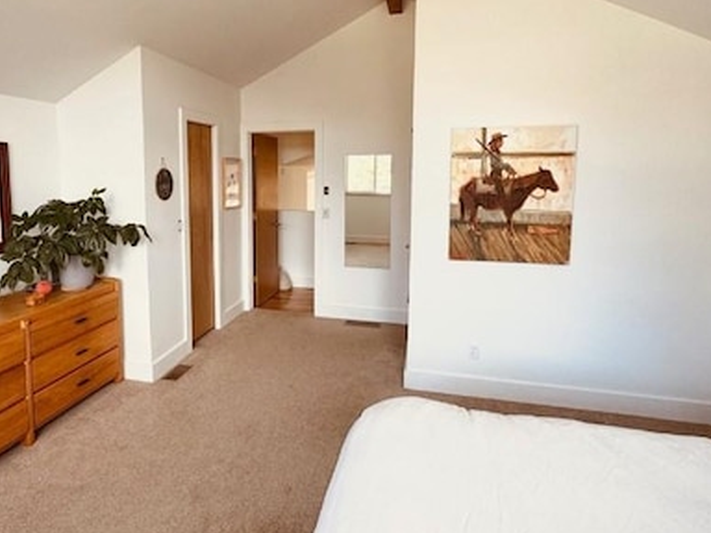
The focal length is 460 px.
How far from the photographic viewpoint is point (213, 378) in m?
3.44

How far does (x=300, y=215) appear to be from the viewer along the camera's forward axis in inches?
235

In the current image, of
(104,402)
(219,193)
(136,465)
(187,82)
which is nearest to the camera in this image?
(136,465)

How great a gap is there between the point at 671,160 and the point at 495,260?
3.80 feet

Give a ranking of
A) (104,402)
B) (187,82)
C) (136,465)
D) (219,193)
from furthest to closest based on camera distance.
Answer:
1. (219,193)
2. (187,82)
3. (104,402)
4. (136,465)

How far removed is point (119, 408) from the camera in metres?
2.93

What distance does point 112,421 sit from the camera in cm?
277

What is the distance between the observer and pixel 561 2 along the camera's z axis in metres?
2.87

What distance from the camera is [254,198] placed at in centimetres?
502

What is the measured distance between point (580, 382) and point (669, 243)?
3.35 ft

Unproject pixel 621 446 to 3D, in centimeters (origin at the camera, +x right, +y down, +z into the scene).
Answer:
(83, 56, 168)

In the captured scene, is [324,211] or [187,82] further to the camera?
[324,211]

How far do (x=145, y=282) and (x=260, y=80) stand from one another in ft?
8.71

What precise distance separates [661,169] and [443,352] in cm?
176

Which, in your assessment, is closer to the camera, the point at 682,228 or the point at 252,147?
the point at 682,228

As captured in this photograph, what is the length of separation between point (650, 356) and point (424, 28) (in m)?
2.53

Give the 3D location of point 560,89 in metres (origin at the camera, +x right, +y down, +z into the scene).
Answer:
(1.25, -1.13, 2.97)

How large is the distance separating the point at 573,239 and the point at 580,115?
78cm

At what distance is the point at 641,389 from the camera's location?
10.7 feet

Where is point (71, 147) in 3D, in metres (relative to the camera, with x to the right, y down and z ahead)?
(-2.13, -0.89, 3.06)

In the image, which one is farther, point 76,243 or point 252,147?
point 252,147

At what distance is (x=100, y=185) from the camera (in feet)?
10.2

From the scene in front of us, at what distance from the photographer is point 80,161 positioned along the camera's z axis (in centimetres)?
307
